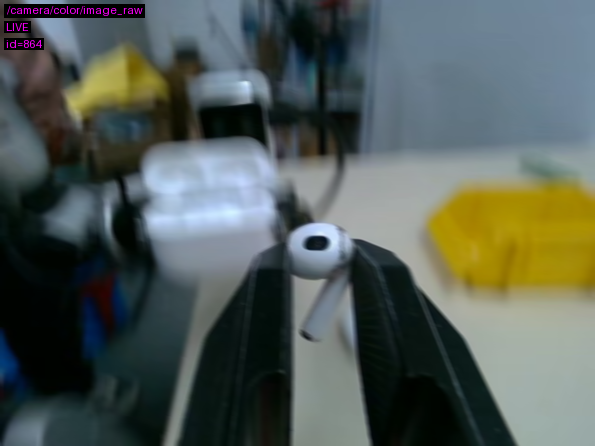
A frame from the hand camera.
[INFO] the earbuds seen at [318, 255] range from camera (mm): 94
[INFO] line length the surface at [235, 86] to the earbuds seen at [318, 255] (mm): 138
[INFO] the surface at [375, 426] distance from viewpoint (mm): 67
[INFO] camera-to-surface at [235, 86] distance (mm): 198
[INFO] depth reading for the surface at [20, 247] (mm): 273
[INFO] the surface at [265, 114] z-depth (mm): 201
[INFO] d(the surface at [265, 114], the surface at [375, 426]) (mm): 168
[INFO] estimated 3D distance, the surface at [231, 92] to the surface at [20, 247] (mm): 208
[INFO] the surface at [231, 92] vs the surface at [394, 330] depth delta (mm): 133
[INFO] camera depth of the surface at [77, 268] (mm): 299
